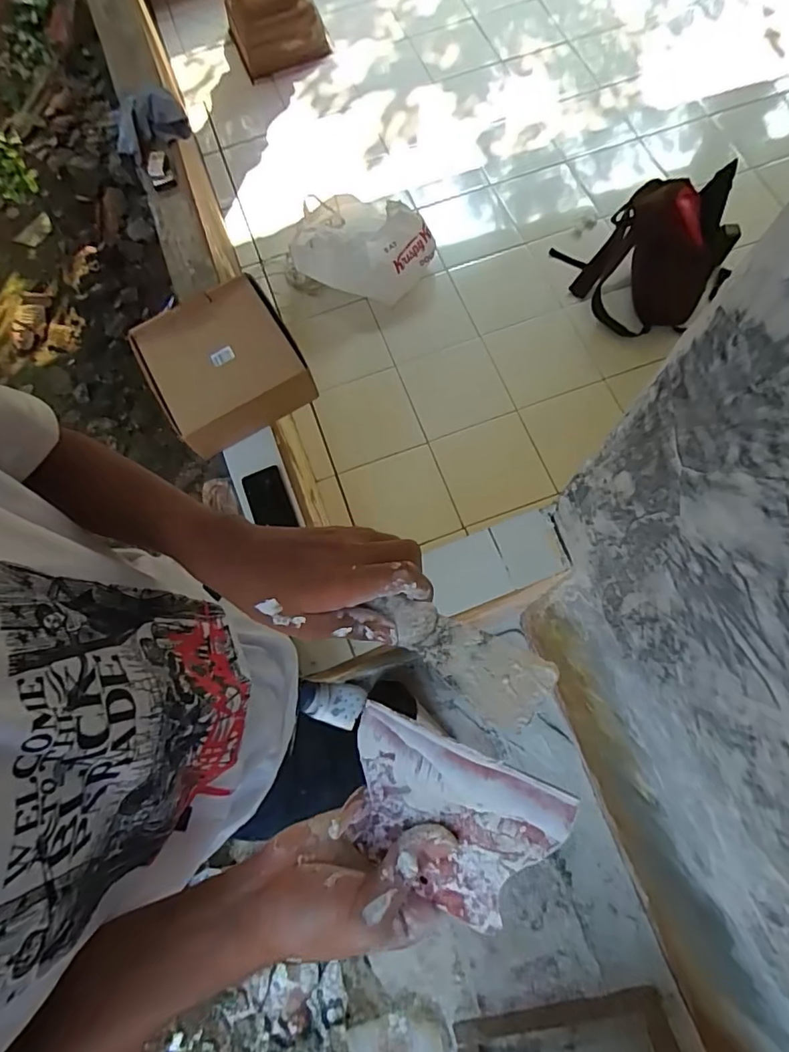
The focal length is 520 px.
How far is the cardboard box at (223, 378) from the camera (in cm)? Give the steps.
Opposite edges: (189, 299), (259, 431)
Physical size ≈ 29.3 cm
Apparent size = sqrt((259 - 189)^2 + (431 - 299)^2) = 149 px
Distance from the camera = focal length * physical size / apparent size = 520 * 29.3 / 149 = 102.3 cm
